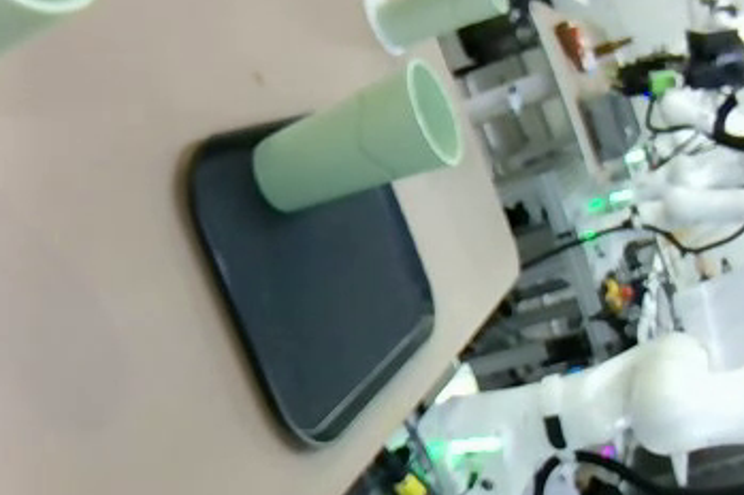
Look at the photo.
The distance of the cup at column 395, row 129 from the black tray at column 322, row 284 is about 18 centimeters.
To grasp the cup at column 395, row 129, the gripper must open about 7 centimeters.
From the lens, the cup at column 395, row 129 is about 56 centimeters away.
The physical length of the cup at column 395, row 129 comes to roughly 18 centimeters.
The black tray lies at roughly 69 centimeters from the camera.
